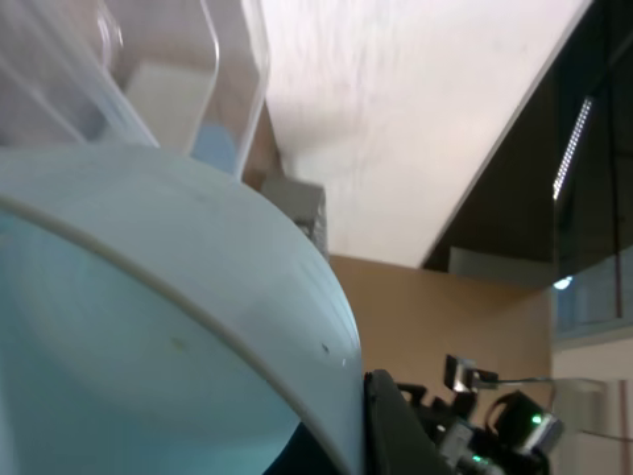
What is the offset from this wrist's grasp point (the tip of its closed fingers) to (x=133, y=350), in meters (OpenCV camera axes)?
(-0.060, -0.001, 0.033)

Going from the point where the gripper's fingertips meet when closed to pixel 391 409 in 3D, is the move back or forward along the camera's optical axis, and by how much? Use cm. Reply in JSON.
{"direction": "back", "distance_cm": 2.4}

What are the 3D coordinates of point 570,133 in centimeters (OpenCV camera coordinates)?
(123.8, -50.6, 197.9)

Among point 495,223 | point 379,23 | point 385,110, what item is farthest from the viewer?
point 495,223

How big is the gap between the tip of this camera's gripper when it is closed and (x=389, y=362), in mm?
1153

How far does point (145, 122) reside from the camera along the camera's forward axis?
0.890 feet

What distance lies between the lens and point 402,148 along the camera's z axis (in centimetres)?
70.0

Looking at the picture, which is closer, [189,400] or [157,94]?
[189,400]

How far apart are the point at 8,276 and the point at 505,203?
1251 mm

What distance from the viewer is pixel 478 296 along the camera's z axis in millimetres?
1224

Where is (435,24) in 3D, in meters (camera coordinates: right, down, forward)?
(0.131, -0.233, 0.457)

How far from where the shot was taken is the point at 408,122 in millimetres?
632

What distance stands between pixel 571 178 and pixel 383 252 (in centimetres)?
135.0

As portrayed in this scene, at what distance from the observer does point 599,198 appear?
6.297 feet

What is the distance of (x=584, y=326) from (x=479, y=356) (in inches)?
53.62

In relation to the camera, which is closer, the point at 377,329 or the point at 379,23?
the point at 379,23

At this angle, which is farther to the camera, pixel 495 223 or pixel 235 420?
pixel 495 223

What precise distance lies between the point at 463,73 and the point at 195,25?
361 millimetres

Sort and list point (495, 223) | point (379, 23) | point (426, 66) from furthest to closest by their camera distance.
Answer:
point (495, 223)
point (426, 66)
point (379, 23)

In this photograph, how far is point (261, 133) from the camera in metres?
0.67

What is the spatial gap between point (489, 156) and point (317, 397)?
0.69m

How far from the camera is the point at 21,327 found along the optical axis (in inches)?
4.54

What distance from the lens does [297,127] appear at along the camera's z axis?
2.319 feet

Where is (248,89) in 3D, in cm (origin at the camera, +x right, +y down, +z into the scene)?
(-4.4, -9.7, 28.4)

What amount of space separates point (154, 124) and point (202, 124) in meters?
0.03

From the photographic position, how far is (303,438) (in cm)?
6.3

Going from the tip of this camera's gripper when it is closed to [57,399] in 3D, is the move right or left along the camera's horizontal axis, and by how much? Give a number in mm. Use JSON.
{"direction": "left", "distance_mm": 78}
